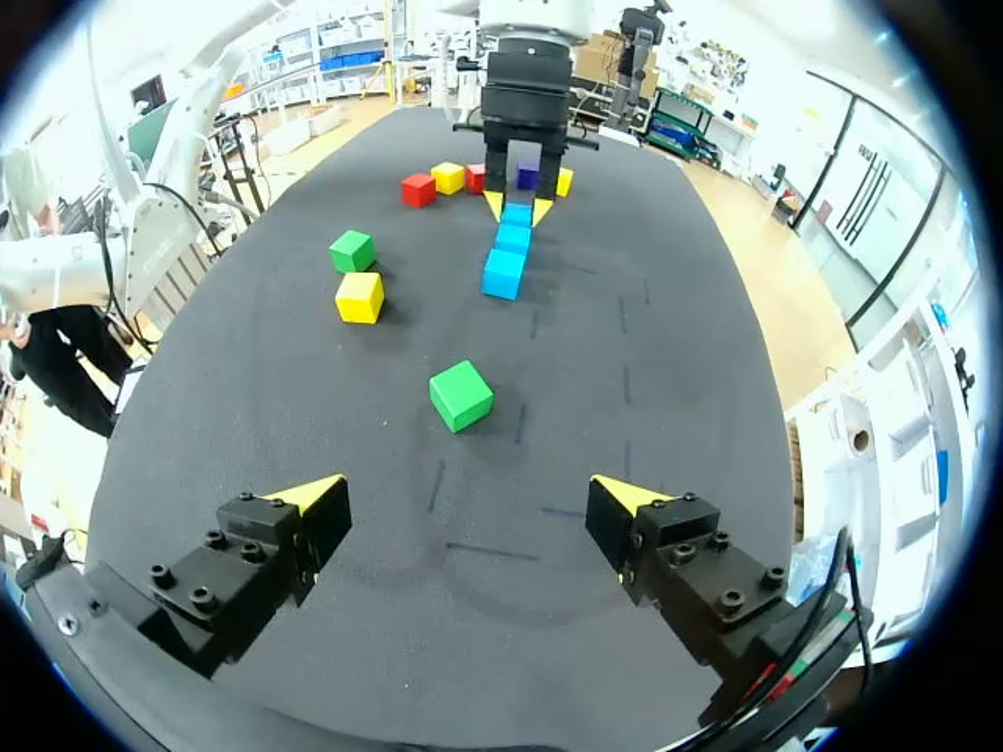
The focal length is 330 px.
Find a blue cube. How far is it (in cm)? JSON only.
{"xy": [503, 270], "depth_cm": 26.6}
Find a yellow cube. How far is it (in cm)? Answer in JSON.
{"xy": [361, 293], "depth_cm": 24.1}
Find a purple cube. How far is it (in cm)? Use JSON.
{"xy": [527, 171], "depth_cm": 37.5}
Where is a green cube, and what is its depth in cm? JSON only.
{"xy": [353, 254], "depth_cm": 26.8}
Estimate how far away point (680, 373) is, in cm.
26.0
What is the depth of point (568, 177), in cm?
37.5
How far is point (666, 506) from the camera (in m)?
0.070
